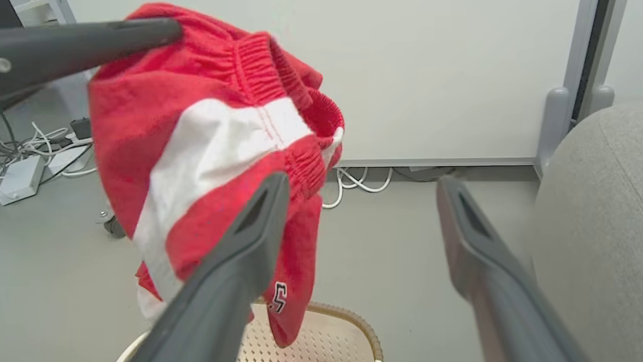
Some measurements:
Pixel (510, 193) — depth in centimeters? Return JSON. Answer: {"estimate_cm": 78.8}
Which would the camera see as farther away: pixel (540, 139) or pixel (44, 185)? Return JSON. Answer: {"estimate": "pixel (44, 185)"}
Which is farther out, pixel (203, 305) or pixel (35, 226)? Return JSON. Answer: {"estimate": "pixel (35, 226)"}
